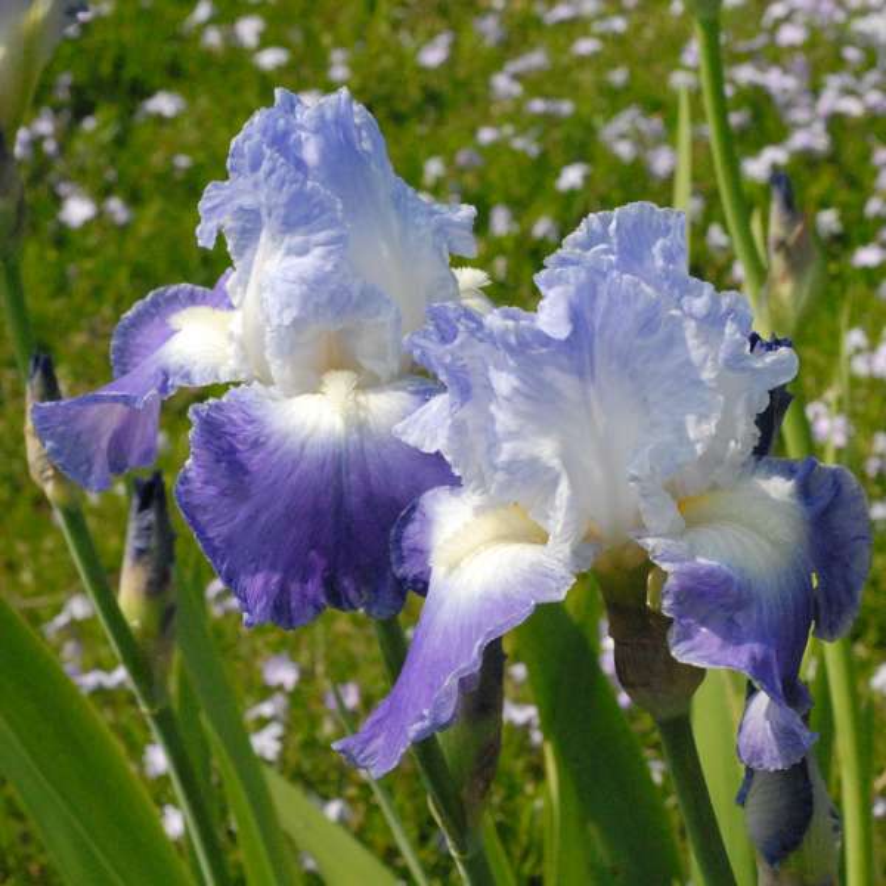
Let's figure out how wide the iris flower at (616, 483) is. Answer in mm. Answer: 126
How far is the dried bud sheath at (477, 733) from where the picture was taken in mm? Answer: 596
Report the depth value at the veined petal at (764, 586). Answer in mm. Answer: 519
Is the breadth of the ruffled petal at (567, 403) smaller than 140 mm? True or false? Answer: True
How far into the scene is the iris flower at (616, 483), counting from the camera in mm? Answer: 543
